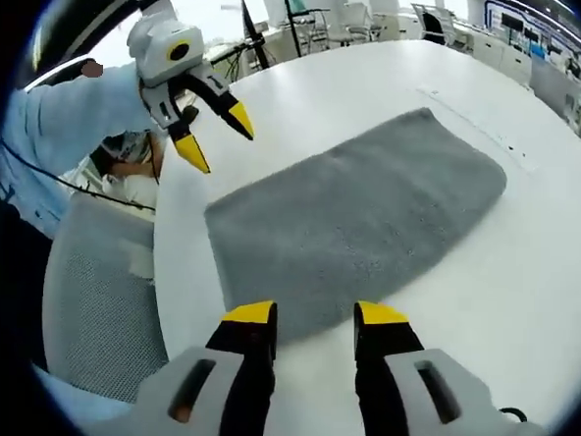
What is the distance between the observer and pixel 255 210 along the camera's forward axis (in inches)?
9.38

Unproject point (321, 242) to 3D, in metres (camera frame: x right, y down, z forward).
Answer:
(0.030, 0.023, 0.197)

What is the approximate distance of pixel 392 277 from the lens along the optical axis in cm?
16.4

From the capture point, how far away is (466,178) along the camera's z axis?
0.17 meters

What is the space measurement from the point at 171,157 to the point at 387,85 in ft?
1.66

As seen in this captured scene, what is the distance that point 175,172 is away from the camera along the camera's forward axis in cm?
36.3

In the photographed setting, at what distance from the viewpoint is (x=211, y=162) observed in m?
0.34

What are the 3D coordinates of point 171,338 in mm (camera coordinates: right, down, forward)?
(-148, 145, 189)

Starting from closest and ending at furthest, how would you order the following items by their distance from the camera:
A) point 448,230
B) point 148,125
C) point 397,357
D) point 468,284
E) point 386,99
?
1. point 397,357
2. point 468,284
3. point 448,230
4. point 148,125
5. point 386,99

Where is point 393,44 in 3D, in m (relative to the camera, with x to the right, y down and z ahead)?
(0.394, -0.700, 0.534)

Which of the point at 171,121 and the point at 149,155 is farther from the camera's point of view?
the point at 149,155

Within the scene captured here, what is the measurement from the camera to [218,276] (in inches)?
8.49

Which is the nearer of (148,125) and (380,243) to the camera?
(380,243)

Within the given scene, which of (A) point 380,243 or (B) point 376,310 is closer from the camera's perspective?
(B) point 376,310

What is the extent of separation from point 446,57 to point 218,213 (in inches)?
34.56

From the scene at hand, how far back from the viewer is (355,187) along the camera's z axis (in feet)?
0.70

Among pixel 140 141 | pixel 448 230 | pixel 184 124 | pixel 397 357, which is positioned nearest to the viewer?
pixel 397 357

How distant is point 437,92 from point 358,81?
180 millimetres

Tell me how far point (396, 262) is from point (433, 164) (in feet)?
0.42

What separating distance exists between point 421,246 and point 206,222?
0.821ft

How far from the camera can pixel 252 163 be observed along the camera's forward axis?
0.977ft

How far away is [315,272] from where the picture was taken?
18.7cm

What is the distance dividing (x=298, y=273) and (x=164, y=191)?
0.31 m
